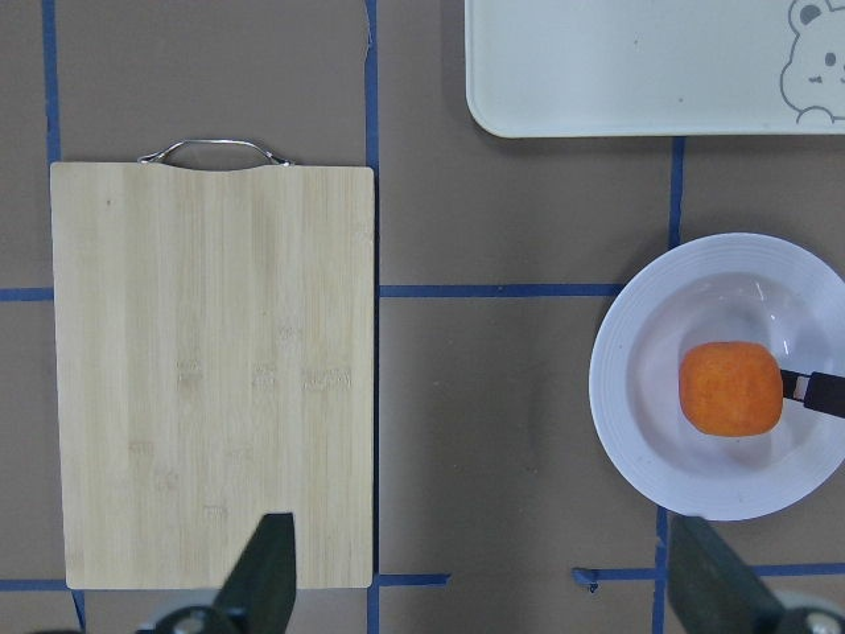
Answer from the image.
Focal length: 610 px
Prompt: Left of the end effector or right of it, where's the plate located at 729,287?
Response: right

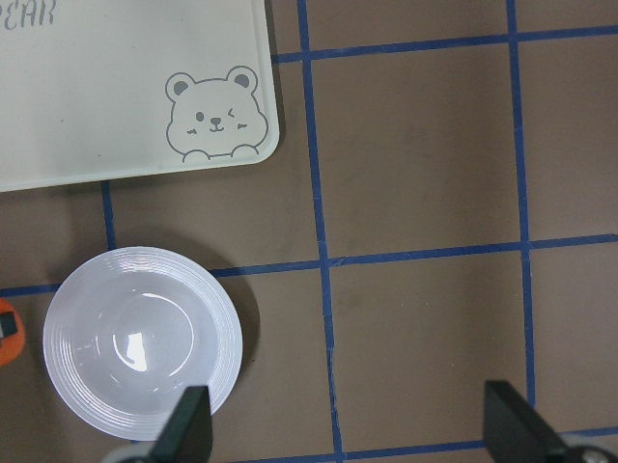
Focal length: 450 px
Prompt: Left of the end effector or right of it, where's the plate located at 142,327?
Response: left

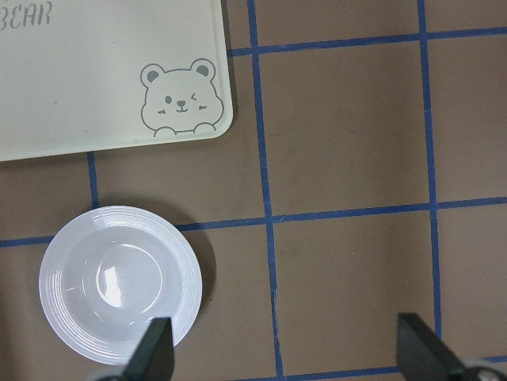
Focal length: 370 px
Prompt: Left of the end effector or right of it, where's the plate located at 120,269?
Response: left

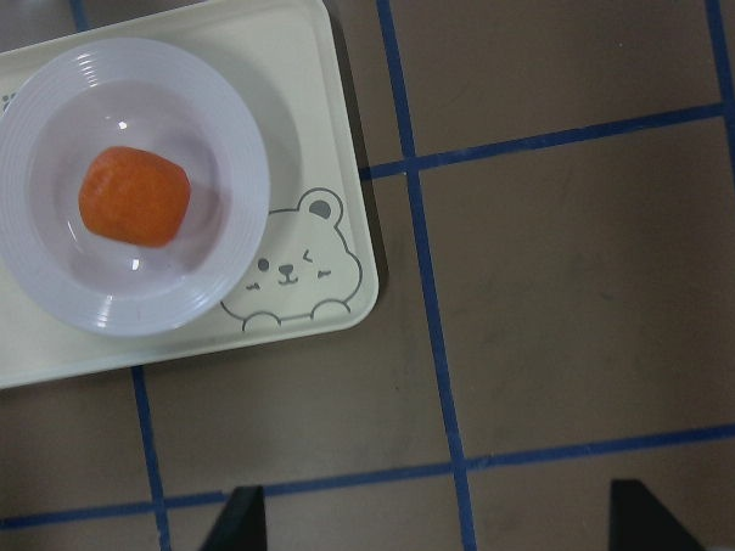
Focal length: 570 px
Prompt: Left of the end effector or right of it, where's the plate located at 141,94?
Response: left

